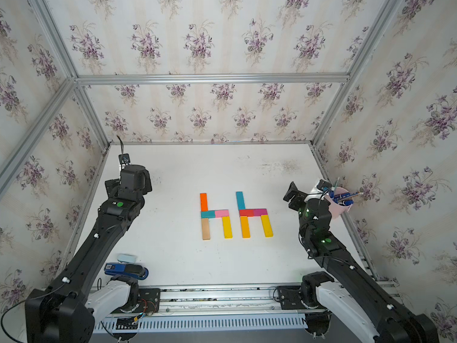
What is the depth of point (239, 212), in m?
0.960
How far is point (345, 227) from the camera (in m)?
0.926
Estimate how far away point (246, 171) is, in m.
1.123
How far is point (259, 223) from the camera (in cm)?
93.6
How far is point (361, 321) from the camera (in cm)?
50.6
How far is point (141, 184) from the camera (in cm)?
61.5
